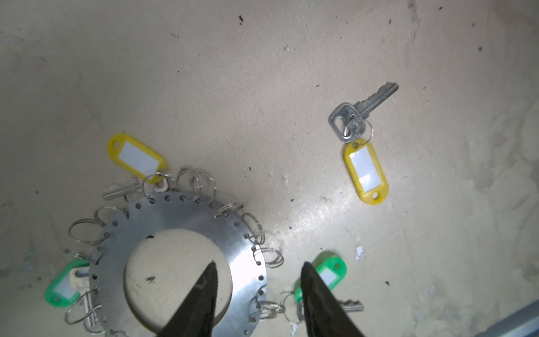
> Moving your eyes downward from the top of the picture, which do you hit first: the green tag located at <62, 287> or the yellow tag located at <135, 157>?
the yellow tag
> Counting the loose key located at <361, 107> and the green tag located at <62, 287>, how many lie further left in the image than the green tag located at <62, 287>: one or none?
none
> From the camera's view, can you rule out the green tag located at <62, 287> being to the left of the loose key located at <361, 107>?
no
